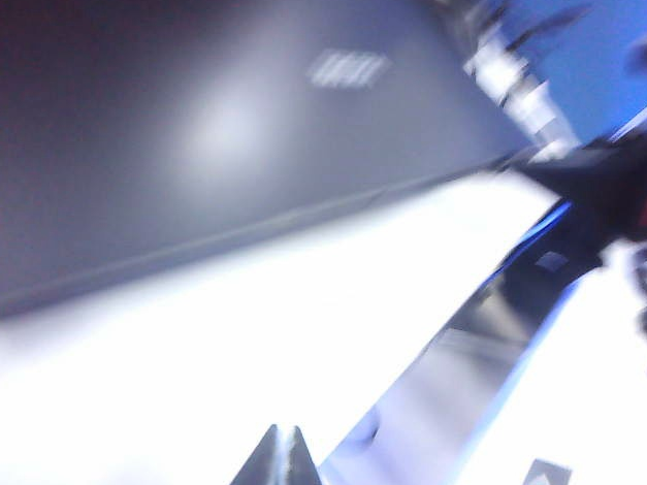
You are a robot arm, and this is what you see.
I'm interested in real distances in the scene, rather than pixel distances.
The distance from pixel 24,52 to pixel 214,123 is 0.06 metres.
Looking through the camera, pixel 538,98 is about 0.63 metres away.
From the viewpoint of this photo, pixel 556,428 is 0.29 metres away.
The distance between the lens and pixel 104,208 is 0.12 metres.
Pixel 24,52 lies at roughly 0.14 metres from the camera.
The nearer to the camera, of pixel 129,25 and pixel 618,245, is pixel 129,25.
